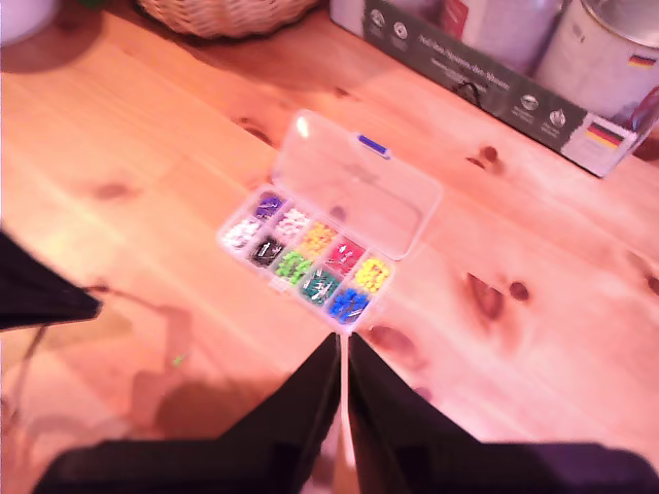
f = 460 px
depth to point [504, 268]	14.1 inches
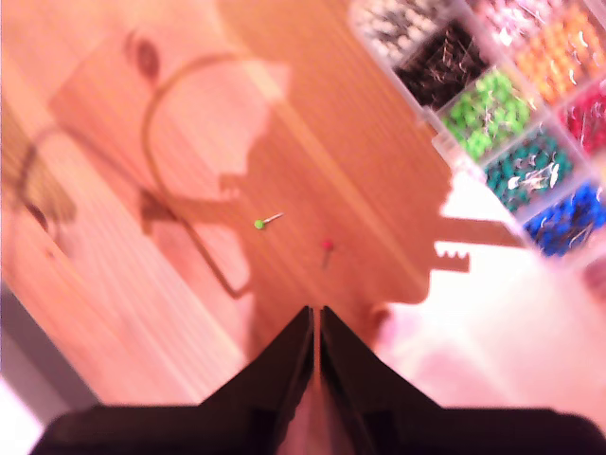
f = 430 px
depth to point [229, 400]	3.1 inches
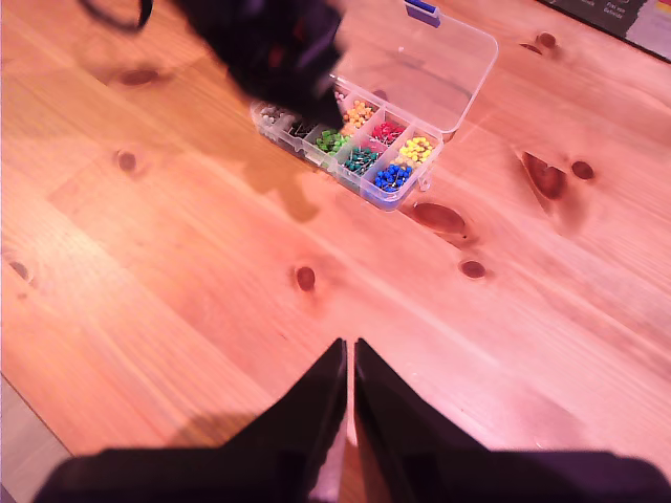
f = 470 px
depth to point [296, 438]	3.2 inches
